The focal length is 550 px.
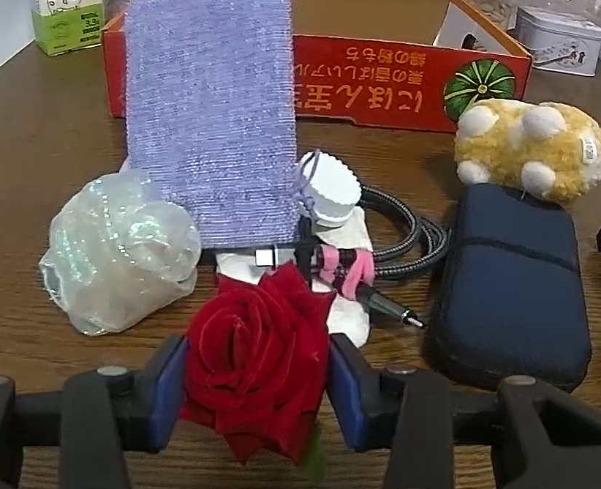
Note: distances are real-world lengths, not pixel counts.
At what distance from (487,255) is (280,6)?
0.151 m

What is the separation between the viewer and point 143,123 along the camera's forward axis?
10.48 inches

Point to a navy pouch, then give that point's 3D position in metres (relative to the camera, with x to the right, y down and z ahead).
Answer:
(511, 289), at (0.093, 0.021, 0.229)

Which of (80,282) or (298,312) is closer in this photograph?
(298,312)

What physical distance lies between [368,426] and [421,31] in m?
0.557

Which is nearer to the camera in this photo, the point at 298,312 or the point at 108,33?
the point at 298,312

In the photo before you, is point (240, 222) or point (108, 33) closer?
point (240, 222)

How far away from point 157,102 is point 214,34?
0.045 m

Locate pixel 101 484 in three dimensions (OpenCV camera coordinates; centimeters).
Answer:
(-2.6, 3.2, 6.4)

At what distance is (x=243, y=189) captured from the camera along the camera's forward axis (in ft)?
0.800

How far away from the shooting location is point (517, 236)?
0.848 ft

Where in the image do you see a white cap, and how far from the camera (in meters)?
(328, 190), 0.270 meters

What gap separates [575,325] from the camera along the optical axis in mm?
215

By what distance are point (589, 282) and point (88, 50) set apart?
53.0 cm

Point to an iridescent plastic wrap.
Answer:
(116,252)

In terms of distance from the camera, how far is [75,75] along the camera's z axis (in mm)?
476

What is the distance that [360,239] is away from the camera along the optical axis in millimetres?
277

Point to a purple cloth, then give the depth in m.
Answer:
[215, 113], 0.250 m

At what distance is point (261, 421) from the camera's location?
132 millimetres

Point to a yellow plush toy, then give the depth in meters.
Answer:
(533, 150), 0.267 meters

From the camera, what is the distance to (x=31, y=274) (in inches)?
9.92

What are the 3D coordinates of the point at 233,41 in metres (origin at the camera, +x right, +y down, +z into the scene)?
(-0.031, -0.097, 0.247)

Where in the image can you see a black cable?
(409, 238)
